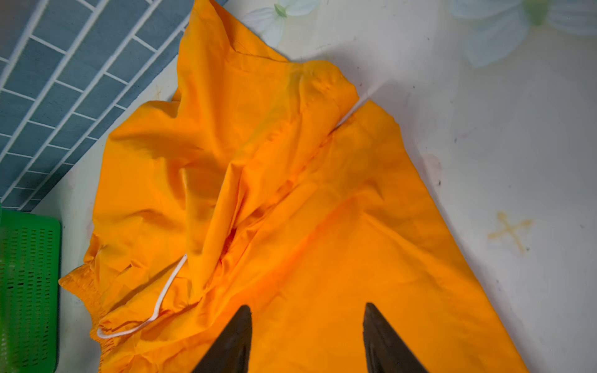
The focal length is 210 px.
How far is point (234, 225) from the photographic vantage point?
217 mm

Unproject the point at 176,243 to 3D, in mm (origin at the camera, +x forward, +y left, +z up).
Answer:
(262, 156, -59)

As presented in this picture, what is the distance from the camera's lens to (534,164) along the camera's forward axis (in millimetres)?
144

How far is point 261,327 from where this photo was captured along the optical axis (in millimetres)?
211

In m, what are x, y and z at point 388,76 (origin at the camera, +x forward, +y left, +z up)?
(0.196, -0.080, 0.101)

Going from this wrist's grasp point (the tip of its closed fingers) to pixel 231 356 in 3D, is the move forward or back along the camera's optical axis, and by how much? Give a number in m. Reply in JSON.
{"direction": "back", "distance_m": 0.025}

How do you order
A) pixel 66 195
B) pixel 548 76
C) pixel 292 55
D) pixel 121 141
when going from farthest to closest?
pixel 66 195 → pixel 121 141 → pixel 292 55 → pixel 548 76

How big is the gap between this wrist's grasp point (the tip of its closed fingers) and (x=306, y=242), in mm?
110

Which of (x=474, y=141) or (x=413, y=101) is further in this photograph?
(x=413, y=101)

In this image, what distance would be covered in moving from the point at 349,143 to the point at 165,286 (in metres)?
0.258

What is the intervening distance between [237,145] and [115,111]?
1.202 feet

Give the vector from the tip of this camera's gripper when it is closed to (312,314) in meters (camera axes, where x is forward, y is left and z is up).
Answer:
(0.101, -0.010, -0.056)

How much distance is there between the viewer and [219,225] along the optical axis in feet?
0.659

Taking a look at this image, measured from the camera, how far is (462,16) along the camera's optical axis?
17.6 centimetres

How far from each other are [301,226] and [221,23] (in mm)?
261

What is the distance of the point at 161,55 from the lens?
369mm

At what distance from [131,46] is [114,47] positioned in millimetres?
24

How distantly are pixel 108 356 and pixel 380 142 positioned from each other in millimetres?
421

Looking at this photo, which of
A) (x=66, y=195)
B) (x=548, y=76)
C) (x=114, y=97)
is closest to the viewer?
(x=548, y=76)

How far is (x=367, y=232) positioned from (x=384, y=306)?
0.186 feet

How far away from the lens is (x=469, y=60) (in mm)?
170

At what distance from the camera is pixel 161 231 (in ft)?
0.880

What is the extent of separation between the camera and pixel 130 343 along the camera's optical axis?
0.263 m

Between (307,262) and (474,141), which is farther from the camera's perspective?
(307,262)

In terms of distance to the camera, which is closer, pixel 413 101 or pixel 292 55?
pixel 413 101

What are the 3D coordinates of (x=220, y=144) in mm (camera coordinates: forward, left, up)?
(266, 102, 57)

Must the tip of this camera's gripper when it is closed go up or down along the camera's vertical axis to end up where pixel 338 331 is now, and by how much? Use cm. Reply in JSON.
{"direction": "down", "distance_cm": 6.4}
